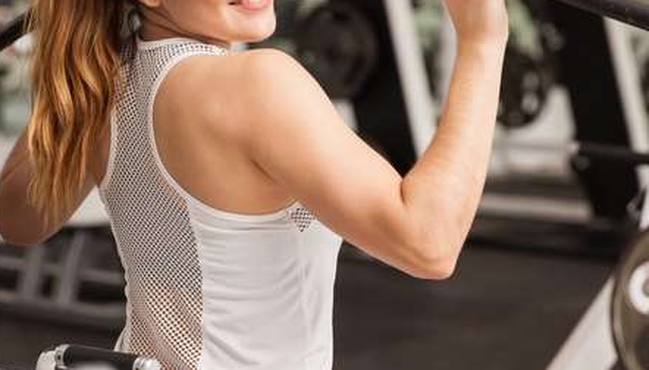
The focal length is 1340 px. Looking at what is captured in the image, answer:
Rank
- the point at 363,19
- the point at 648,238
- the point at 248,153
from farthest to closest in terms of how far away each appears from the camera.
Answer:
the point at 363,19 > the point at 648,238 > the point at 248,153

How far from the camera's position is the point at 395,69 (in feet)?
19.8

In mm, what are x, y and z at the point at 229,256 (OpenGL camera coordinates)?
(-93, -70, -1328)

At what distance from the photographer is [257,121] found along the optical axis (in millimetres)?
1242

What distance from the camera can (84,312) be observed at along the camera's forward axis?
4509mm

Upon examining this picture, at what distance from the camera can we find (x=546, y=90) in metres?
6.97

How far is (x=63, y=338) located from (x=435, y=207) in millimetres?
3249

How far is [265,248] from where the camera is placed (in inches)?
52.3

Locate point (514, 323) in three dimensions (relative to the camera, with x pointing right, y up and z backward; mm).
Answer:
(652, -476, -4573)

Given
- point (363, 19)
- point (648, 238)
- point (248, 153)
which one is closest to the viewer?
point (248, 153)

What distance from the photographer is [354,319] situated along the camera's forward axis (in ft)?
15.2

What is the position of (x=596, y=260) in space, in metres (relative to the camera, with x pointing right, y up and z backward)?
(1.18, -0.33, -5.76)

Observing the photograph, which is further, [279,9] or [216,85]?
[279,9]

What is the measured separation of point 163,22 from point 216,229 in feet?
0.81

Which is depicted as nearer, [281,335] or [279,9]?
[281,335]

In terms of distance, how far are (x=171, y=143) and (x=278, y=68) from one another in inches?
5.9

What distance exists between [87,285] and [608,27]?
2684 mm

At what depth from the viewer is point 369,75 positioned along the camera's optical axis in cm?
611

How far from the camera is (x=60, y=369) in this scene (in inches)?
54.0

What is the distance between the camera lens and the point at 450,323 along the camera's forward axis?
4.57m

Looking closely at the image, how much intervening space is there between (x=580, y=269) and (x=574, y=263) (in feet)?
0.49

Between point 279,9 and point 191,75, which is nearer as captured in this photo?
point 191,75

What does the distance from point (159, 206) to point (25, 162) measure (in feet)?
0.95
